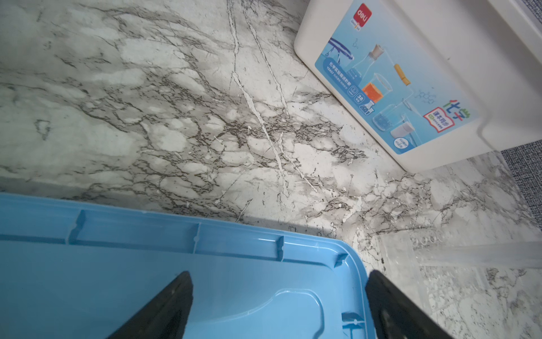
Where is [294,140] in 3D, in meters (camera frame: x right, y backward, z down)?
(0.020, -0.236, -0.039)

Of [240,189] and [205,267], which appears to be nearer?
[205,267]

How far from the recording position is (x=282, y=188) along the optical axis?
206mm

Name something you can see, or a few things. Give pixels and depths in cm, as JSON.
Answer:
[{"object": "lid", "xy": [117, 264], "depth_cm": 12.7}]

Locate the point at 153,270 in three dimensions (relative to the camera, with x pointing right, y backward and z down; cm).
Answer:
(-8.9, -13.3, 6.4)

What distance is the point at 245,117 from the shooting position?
21.7 cm

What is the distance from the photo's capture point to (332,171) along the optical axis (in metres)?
0.244

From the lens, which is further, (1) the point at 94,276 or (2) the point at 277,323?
(2) the point at 277,323

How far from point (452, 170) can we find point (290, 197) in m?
0.379

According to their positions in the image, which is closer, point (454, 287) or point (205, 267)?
point (205, 267)

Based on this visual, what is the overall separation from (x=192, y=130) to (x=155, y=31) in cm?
11.9

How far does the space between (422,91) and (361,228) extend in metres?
0.167

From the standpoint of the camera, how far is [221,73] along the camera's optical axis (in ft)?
0.736

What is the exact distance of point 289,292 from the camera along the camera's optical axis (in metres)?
0.167

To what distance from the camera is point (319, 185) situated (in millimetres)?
229

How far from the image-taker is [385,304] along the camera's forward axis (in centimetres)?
7.2

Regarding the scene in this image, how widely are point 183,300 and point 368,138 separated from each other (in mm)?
303

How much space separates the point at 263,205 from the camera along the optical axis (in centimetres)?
19.0
